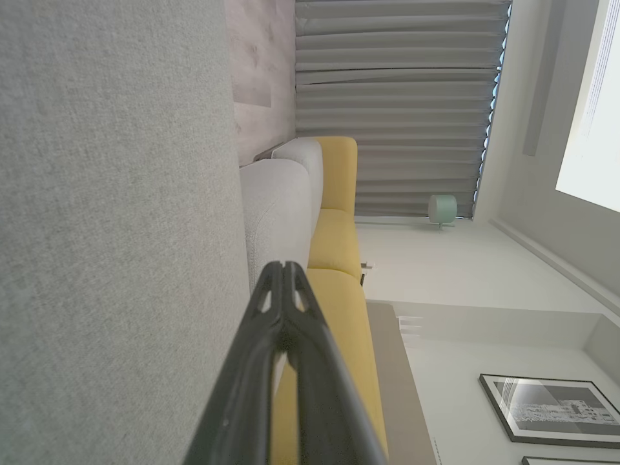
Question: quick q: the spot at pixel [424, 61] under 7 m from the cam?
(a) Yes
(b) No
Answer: a

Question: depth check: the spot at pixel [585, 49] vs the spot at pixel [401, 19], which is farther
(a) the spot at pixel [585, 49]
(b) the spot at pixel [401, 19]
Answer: b

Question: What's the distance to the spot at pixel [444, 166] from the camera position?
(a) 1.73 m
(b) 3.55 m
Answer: b

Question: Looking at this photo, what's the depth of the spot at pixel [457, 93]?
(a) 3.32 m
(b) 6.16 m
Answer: a

